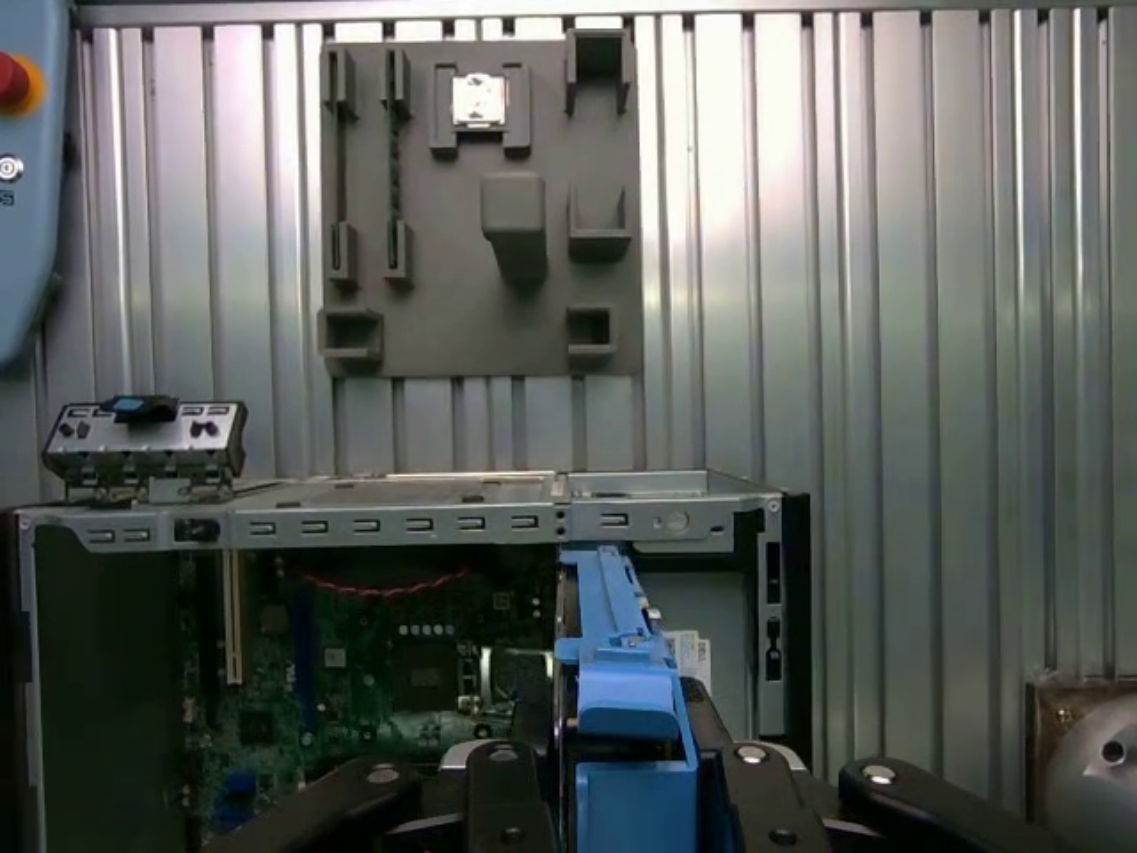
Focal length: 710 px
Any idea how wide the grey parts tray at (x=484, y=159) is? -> Something like 202 mm.
